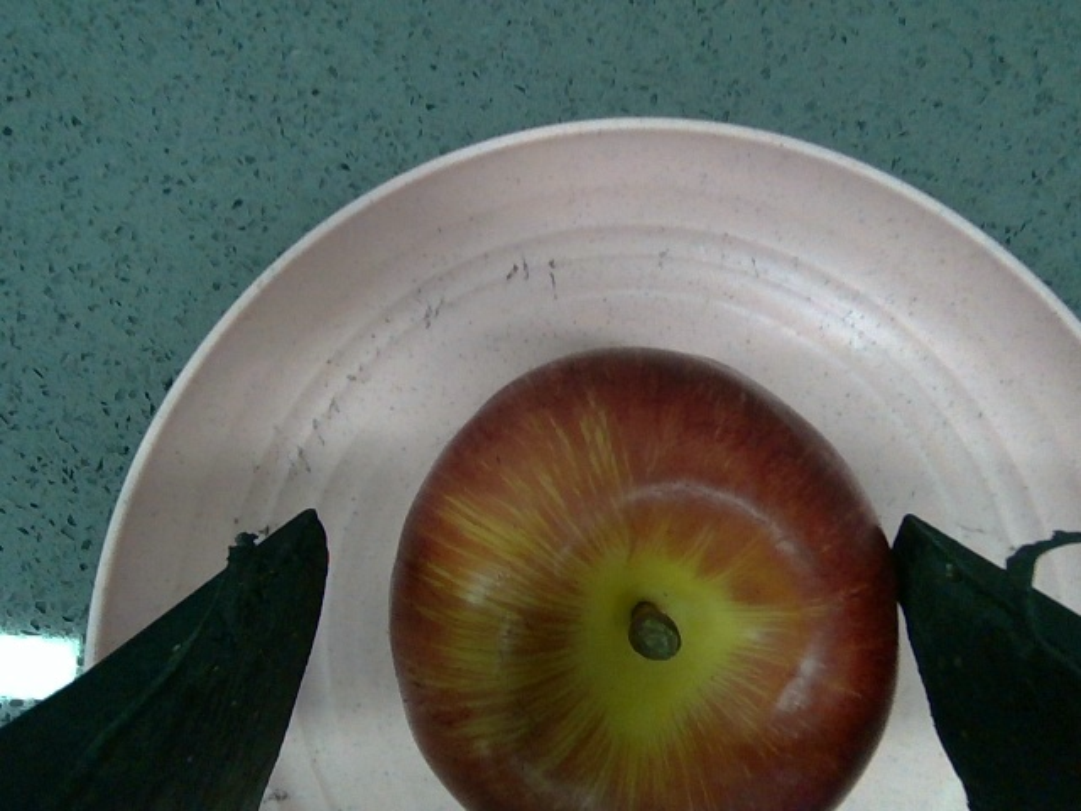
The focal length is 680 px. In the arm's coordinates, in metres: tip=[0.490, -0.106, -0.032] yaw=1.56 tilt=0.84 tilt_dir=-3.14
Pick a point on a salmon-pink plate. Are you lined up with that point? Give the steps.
Salmon-pink plate: pixel (749, 249)
Where the gripper would land, going straight down: (607, 537)
Offset right in the picture ≈ 0.038 m
Offset up in the picture ≈ 0.073 m
Picture right, in the arm's axes = (cos(yaw), sin(yaw)) = (cos(1.56), sin(1.56)) = (0.011, 1.000)
Picture up, in the arm's axes = (-sin(yaw), cos(yaw)) = (-1.000, 0.011)
Move = offset right * picture right + offset up * picture up = 0.038 * (0.011, 1.000) + 0.073 * (-1.000, 0.011) = (-0.073, 0.039) m
New position = tip + move = (0.490, -0.106) + (-0.073, 0.039) = (0.417, -0.067) m
Distance to move = sqrt((-0.073)^2 + 0.039^2) = 0.083 m
Lined up (within 0.02 m)? 0.083 >= 0.02, so no
